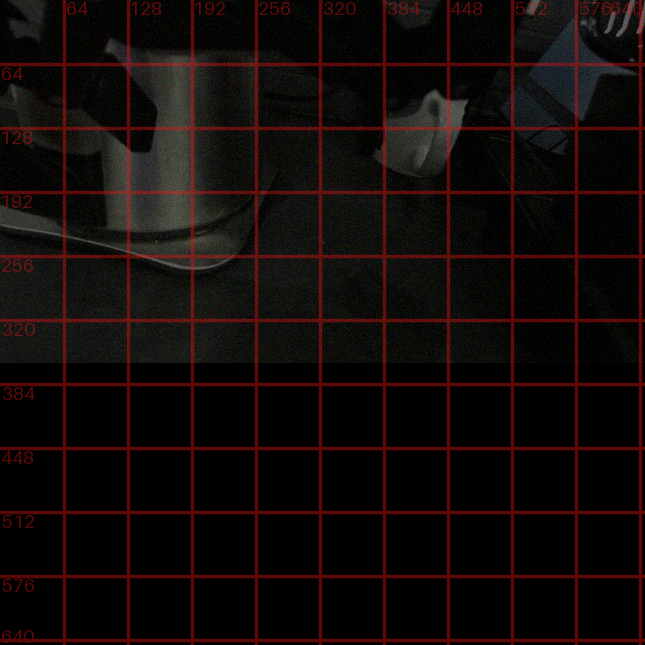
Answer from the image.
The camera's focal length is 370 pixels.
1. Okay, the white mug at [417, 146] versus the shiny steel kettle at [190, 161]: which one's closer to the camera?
shiny steel kettle
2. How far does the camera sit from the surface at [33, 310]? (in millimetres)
198
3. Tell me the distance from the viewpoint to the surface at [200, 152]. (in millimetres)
244
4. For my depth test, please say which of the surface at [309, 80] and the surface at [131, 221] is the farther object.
surface at [309, 80]
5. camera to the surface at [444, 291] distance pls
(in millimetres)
265
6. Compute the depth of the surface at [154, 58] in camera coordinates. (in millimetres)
205
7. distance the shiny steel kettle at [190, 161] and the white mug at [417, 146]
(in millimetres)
212
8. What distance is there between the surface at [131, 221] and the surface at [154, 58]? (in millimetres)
106
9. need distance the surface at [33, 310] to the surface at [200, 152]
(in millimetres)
124
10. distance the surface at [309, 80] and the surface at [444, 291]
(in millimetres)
285
